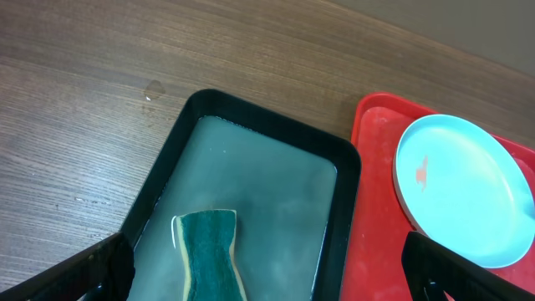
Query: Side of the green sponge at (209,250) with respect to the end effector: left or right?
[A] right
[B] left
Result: [B] left
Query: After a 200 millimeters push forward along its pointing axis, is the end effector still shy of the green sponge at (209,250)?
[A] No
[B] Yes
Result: [A] No
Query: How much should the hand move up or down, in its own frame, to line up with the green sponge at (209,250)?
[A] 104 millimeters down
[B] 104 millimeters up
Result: [A] 104 millimeters down
